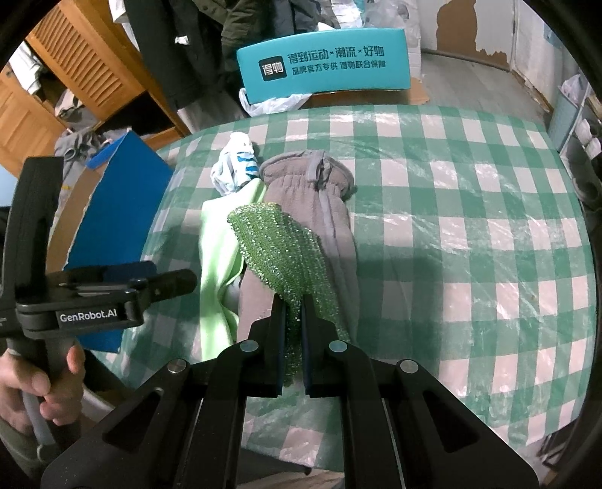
In the real scene, the spot at x=189, y=87 and the spot at x=102, y=339 are separated by 608 mm, point to point.
Straight-line distance, the spot at x=146, y=351 to the spot at x=272, y=103: 494 mm.
Checking the spot at x=187, y=372 against the spot at x=190, y=345, the one with less depth is the spot at x=187, y=372.
Measured from the camera, the farther of the spot at x=146, y=351 and the spot at x=189, y=87 is the spot at x=189, y=87.
Between the spot at x=102, y=339 and the spot at x=272, y=103, the one that lies farther from the camera is the spot at x=272, y=103.
The range from the camera to the spot at x=407, y=263 is 194 mm.
